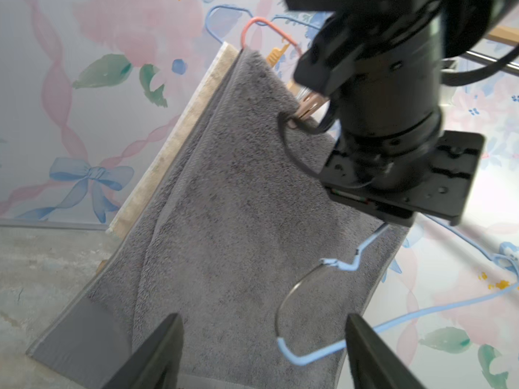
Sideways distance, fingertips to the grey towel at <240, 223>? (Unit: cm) left: 3.6
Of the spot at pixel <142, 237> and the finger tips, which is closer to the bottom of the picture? the finger tips
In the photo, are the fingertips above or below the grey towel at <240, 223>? below
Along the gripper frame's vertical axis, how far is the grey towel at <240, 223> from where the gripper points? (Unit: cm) down: 8.5
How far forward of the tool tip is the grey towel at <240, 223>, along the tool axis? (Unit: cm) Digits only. 18.9
